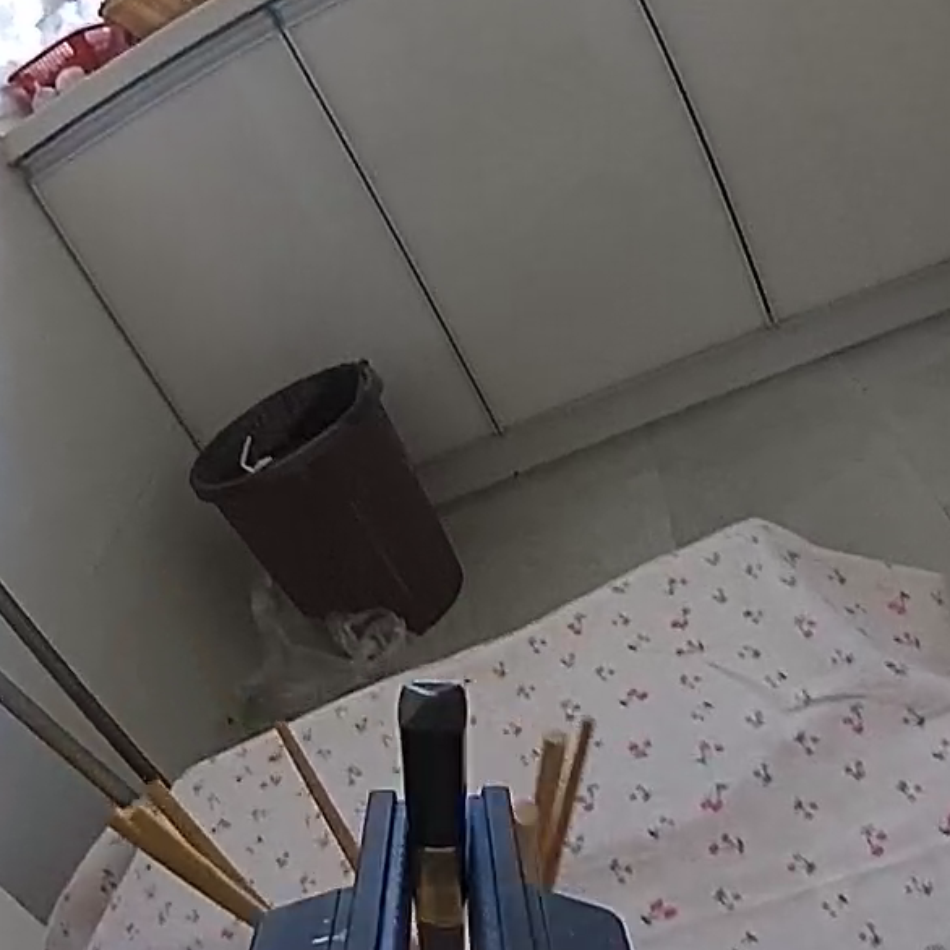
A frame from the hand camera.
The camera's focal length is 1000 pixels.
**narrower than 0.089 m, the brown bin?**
No

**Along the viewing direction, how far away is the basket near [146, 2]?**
The basket near [146, 2] sits about 1.114 m away.

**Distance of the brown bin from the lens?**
Looks like 1.086 m.

